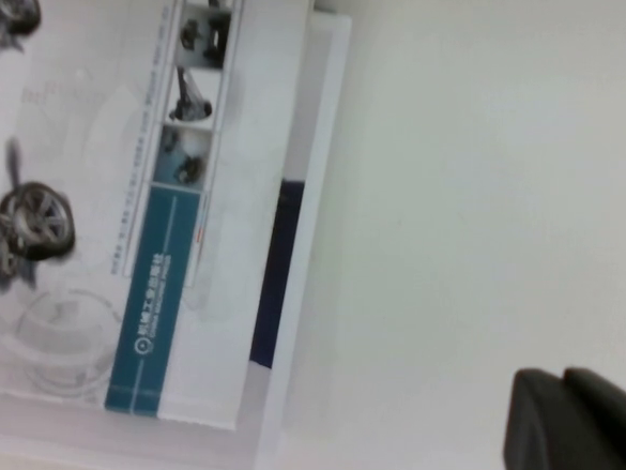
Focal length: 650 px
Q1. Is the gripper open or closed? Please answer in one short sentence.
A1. It cannot be determined with certainty, as only a dark, blurred part is visible at the lower right corner.

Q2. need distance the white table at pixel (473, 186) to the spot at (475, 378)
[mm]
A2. 93

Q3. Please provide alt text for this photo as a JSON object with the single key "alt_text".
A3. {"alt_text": "A book with a teal band and pictures of wheels on its cover rests in a white tray on a pale surface, with a dark object at the lower right corner."}

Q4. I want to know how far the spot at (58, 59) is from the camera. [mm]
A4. 276

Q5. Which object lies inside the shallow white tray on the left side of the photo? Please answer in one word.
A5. Book

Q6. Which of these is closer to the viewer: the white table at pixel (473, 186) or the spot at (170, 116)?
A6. spot at (170, 116)

